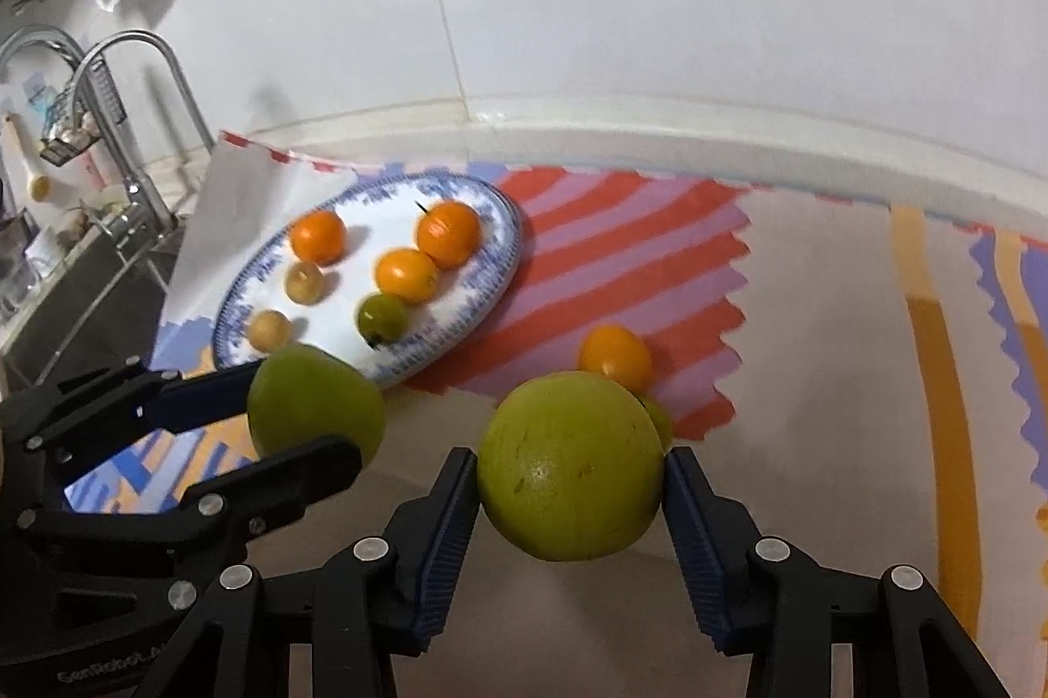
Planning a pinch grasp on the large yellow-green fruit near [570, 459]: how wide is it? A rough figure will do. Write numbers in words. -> Four centimetres
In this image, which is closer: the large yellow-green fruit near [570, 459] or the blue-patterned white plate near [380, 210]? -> The large yellow-green fruit
